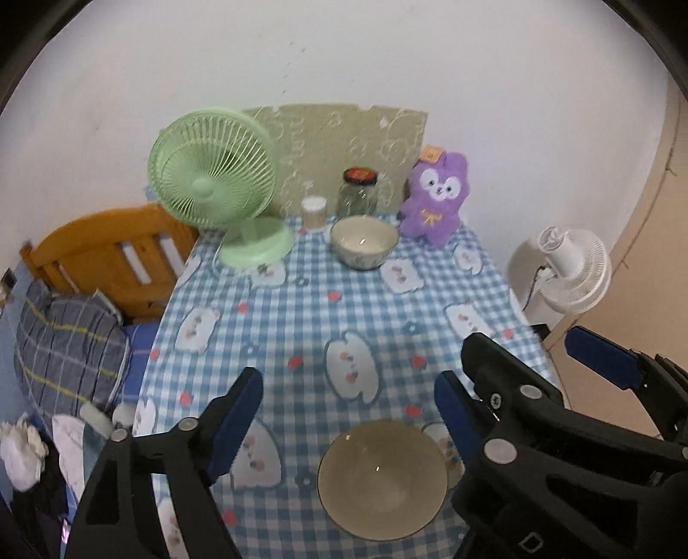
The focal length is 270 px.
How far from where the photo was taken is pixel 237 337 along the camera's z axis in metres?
0.40

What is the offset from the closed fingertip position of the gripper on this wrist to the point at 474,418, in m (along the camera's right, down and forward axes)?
(0.043, 0.005, -0.055)

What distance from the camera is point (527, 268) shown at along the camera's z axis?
0.82 metres

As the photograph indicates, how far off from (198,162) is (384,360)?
15.40 inches

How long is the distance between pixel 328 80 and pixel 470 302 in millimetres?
517

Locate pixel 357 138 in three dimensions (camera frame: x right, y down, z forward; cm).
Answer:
(2.3, -34.6, 48.9)

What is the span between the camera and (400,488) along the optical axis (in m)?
0.23

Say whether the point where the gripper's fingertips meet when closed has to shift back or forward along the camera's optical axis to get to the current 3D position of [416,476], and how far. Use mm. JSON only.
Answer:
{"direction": "forward", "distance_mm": 97}

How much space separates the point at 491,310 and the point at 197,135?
56.6cm

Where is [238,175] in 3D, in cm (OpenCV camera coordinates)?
(-15.0, -17.3, 31.5)

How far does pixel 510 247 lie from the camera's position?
2.499ft

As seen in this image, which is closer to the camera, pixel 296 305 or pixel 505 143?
pixel 296 305

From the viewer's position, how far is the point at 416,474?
22.9cm

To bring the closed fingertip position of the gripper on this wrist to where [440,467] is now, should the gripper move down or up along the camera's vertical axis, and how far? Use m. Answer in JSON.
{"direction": "down", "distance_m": 0.135}

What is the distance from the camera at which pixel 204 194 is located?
320 mm

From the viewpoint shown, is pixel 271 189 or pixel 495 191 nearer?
pixel 271 189

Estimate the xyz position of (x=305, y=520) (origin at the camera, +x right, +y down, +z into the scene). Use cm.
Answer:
(-5.0, 26.4, 23.2)

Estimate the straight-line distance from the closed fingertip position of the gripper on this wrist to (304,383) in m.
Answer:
0.25

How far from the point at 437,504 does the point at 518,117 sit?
2.521 feet

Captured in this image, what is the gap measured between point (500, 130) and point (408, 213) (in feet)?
1.10

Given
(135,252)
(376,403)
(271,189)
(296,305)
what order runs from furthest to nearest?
1. (135,252)
2. (296,305)
3. (271,189)
4. (376,403)

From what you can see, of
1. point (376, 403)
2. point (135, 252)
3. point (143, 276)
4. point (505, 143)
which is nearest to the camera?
point (376, 403)

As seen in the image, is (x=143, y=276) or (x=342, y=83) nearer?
(x=342, y=83)

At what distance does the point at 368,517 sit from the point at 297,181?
2.037ft

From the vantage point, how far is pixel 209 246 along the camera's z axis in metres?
0.55

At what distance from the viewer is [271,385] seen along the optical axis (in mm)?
351

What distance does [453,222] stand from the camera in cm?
53.3
